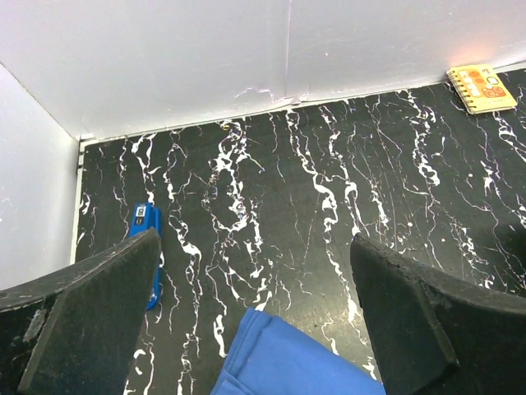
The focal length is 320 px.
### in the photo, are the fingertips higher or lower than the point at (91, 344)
In the photo, the fingertips appear higher than the point at (91, 344).

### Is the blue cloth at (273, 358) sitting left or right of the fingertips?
Right, no doubt.

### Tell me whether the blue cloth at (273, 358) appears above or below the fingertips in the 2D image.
In the 2D image, the blue cloth at (273, 358) is below the fingertips.

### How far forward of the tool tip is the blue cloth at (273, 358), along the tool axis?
It's 0.4 inches.

